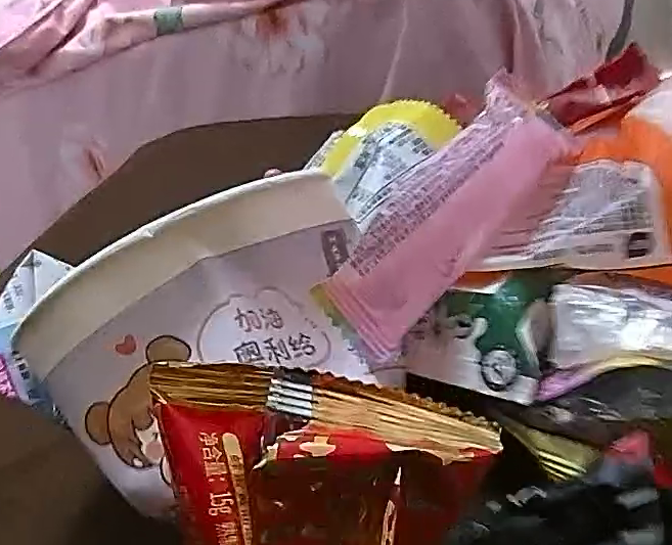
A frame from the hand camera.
Q1. Report the depth value at the surface at (518, 122). Give it in cm. Number only.
A1. 18.8

Q2. The surface at (671, 441) — depth in cm? Number only.
A2. 11.2

Q3. which of the surface at (78, 32) and the surface at (231, 519) does the camera see from farther away
A3. surface at (78, 32)

Q4. In this picture, how far from the camera is the surface at (662, 223) in cm? Number only.
A4. 14.6

Q5. I'm checking: the surface at (368, 544) further than 9 cm from the camera?
A5. Yes

